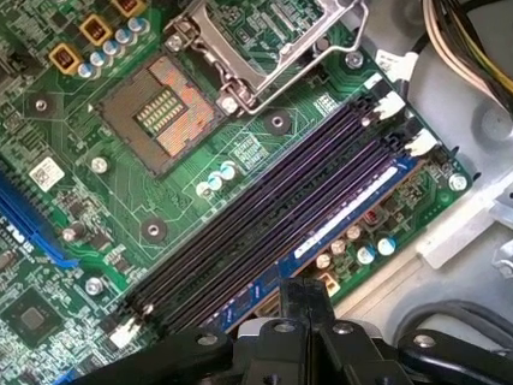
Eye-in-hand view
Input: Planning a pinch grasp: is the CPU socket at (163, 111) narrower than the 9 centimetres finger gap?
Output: yes
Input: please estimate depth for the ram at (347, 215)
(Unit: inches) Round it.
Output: 7 inches, roughly.
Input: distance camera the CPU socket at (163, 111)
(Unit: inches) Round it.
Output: 8 inches or so.
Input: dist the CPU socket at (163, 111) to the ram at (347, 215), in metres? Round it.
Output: Best guess: 0.09 metres.
